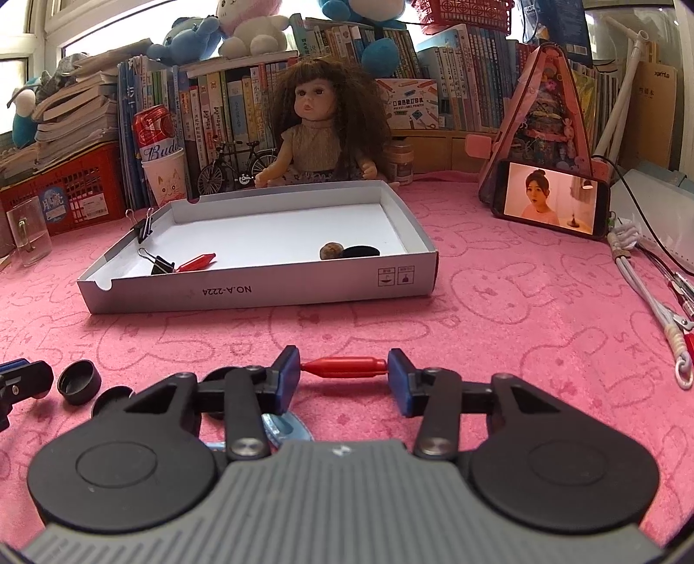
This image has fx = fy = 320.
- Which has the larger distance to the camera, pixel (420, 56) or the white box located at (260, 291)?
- pixel (420, 56)
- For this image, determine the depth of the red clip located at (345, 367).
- 15.8 cm
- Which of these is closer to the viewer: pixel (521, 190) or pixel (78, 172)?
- pixel (521, 190)
